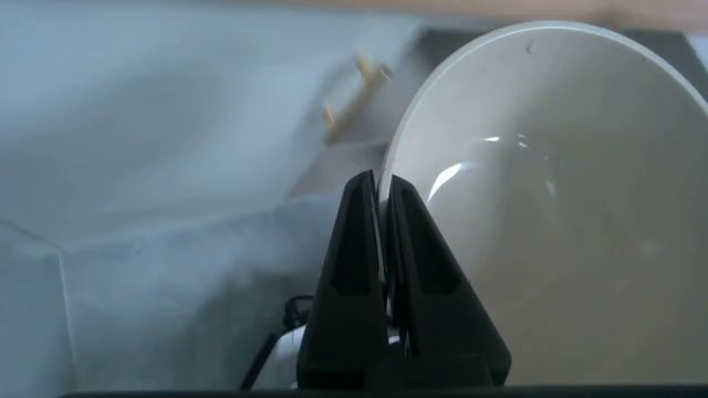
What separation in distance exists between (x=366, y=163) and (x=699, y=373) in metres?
0.830

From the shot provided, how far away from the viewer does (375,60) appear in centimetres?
29.8

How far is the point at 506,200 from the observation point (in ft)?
0.552

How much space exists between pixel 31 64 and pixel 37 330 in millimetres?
566

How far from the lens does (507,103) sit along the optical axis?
5.99 inches

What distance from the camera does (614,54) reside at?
132mm

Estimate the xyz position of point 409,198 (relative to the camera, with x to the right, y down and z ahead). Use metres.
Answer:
(0.016, -0.001, 0.100)

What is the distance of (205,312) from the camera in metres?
0.806

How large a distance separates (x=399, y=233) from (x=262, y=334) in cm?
84.4

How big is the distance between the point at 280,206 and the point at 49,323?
50.6 centimetres

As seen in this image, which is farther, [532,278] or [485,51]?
[532,278]

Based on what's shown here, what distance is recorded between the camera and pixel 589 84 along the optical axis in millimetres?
144

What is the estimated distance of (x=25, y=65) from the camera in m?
0.186

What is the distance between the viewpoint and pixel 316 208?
3.199 ft

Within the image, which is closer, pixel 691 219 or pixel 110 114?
pixel 691 219

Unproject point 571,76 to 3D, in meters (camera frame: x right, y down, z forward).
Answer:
(0.087, -0.050, 0.142)

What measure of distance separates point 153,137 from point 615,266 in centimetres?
33.8

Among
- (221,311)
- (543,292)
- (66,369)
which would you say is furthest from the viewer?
(221,311)

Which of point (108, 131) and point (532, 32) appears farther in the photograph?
point (108, 131)

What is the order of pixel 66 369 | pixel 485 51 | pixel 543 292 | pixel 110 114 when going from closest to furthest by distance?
pixel 485 51 < pixel 543 292 < pixel 110 114 < pixel 66 369

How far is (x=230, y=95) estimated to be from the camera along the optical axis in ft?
0.926

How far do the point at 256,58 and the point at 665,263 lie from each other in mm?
249

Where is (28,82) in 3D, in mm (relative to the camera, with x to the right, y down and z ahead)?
(-180, -67, 199)
